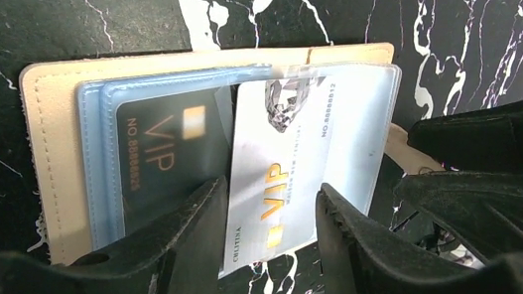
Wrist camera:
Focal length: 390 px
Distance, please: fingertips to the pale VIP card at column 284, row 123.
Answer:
28 mm
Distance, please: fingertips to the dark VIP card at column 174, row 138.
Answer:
42 mm
